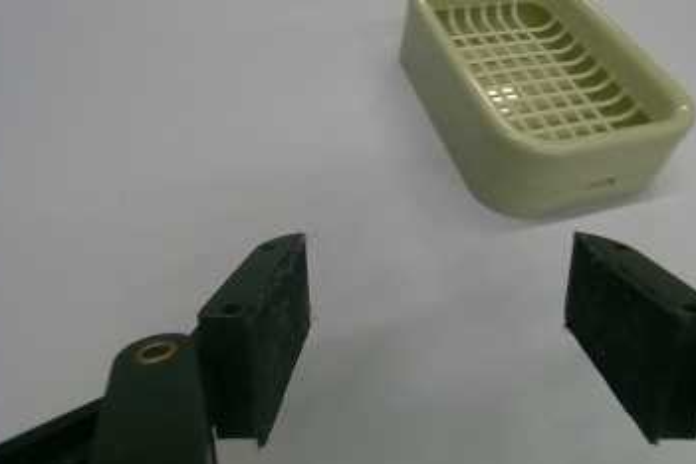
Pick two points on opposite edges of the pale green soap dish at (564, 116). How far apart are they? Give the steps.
True size ≈ 10.2 cm
Edge pixels: (427, 108), (693, 108)
Apparent size = 693 - 427 = 266 px
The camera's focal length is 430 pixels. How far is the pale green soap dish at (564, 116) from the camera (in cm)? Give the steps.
Distance from the camera = focal length × true size / apparent size = 430 × 10.2 / 266 = 16.5 cm
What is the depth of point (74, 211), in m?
0.153
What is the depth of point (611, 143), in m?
0.147
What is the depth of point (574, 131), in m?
0.171
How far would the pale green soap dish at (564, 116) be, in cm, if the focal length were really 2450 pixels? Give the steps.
Distance from the camera = focal length × true size / apparent size = 2450 × 10.2 / 266 = 93.9 cm
